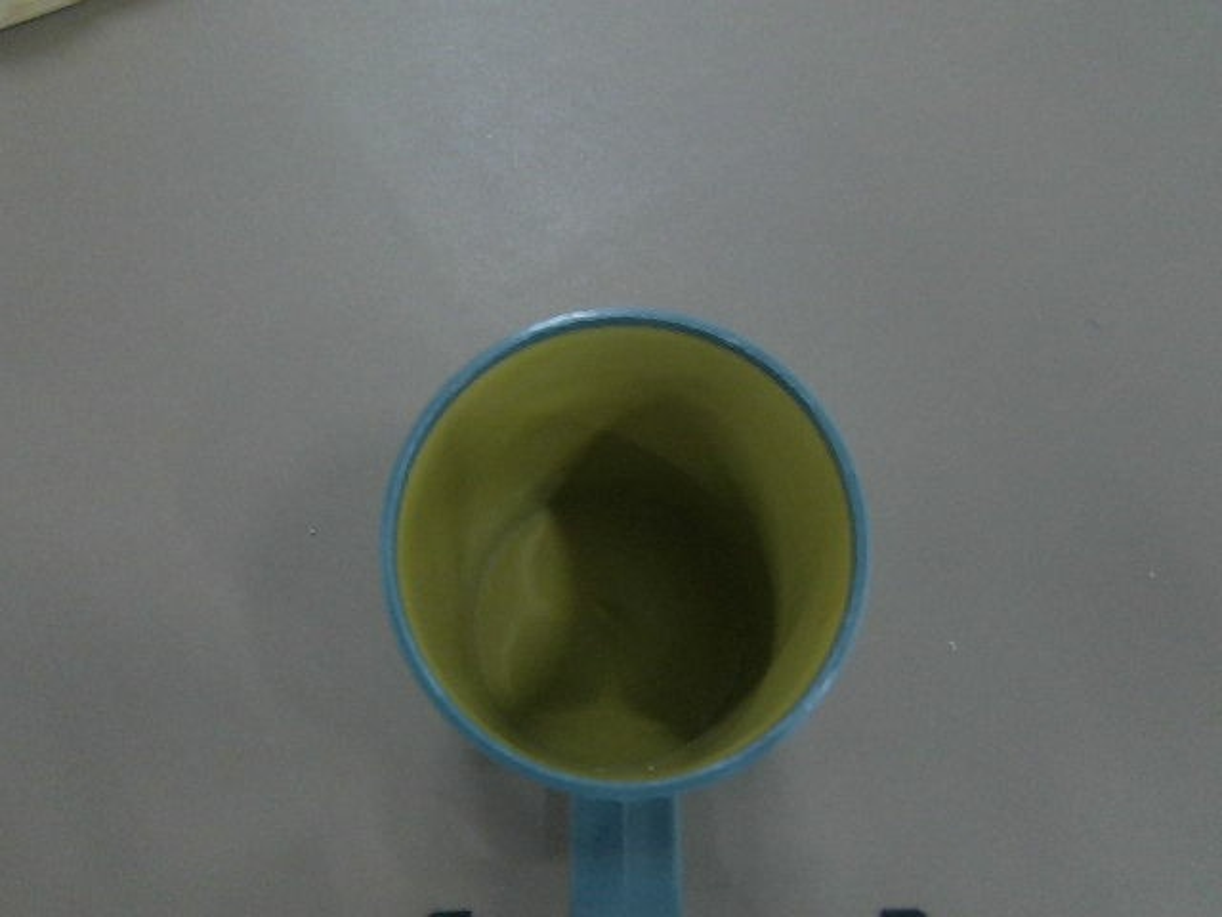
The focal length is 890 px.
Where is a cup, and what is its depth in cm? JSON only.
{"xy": [625, 553], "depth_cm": 24.1}
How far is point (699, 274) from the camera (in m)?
0.276
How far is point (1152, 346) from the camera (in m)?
0.273
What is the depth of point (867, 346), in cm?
26.9
